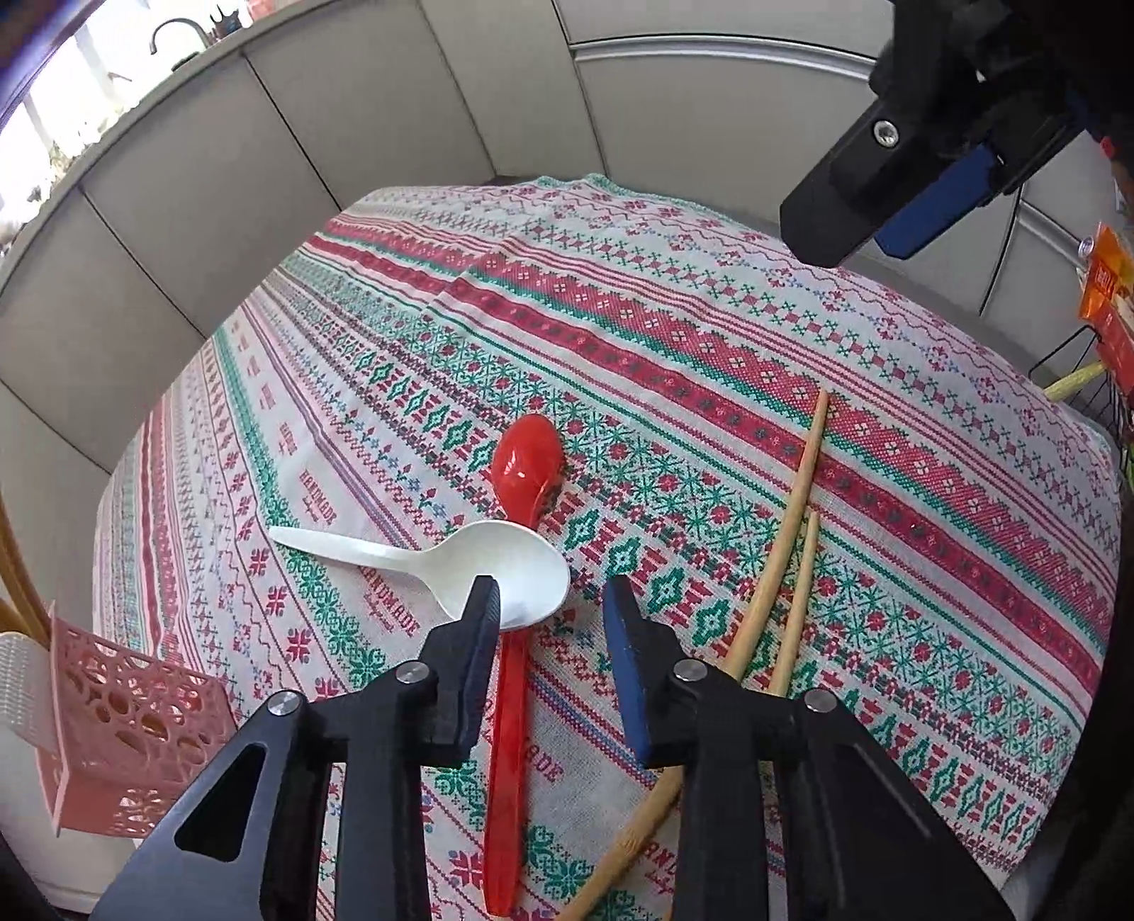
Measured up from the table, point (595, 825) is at 0.0 inches.
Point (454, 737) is 2.6 inches above the table.
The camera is 5.4 inches above the table.
